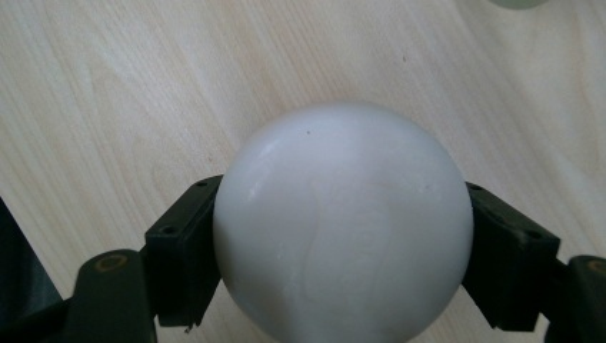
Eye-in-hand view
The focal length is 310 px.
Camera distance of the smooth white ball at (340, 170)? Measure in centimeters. 6.7 centimeters
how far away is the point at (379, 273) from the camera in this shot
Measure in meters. 0.068 meters
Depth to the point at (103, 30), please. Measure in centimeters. 13.4 centimeters
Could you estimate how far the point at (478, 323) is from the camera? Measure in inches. 5.6 inches
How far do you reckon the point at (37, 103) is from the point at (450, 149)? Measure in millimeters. 184 millimeters
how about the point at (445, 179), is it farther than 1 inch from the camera Yes
